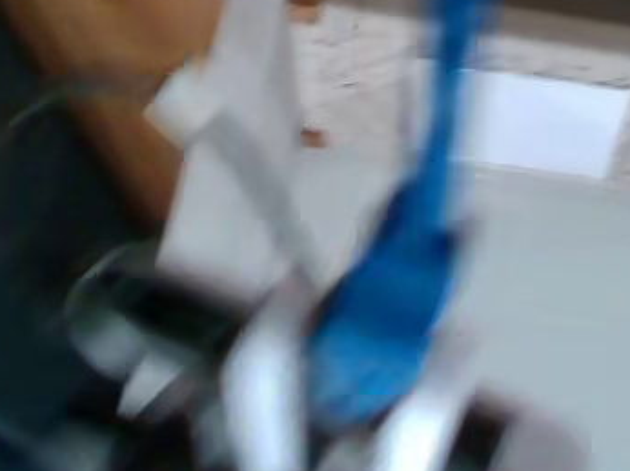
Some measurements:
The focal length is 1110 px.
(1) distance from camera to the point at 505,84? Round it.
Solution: About 148 cm
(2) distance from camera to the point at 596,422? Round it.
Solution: About 151 cm
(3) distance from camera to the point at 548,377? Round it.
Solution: About 154 cm
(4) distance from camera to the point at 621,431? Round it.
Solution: About 151 cm
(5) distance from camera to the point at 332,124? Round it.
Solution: About 170 cm
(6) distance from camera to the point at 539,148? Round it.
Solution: About 161 cm
